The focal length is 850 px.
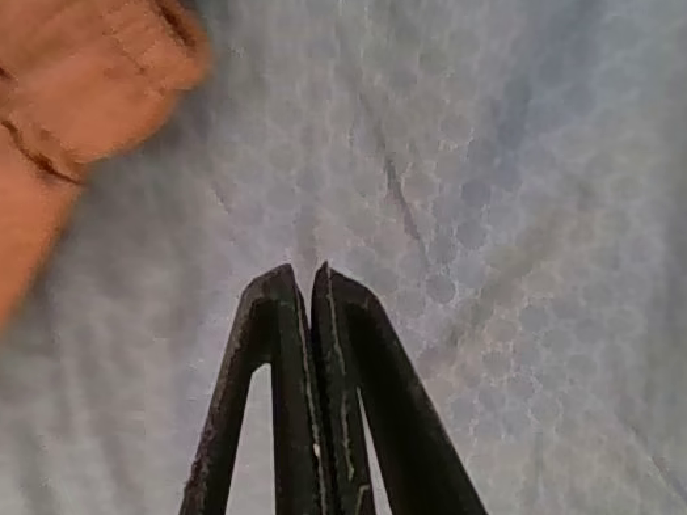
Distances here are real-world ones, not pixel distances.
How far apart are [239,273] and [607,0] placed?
3.81 inches

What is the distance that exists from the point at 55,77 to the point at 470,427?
0.423 ft

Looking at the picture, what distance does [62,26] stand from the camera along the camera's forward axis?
0.564 ft

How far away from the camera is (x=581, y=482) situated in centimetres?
21.9

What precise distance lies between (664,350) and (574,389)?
0.022 metres

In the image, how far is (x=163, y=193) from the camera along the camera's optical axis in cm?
19.8

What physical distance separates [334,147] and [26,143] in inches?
2.69

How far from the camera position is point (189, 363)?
0.695 ft

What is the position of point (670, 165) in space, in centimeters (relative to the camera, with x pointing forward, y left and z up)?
(19.0, -6.8, 1.9)

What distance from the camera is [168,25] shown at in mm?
171

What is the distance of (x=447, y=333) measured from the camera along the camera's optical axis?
203 mm

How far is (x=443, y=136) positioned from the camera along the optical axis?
0.190 meters

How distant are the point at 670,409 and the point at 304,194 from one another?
10.2cm

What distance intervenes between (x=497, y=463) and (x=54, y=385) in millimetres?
118

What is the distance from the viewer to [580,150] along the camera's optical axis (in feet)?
0.619

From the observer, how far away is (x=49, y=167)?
186mm

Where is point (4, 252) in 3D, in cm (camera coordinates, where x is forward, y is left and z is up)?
(19.1, 8.0, 0.1)

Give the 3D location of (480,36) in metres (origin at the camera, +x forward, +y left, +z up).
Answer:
(0.185, -0.027, 0.046)
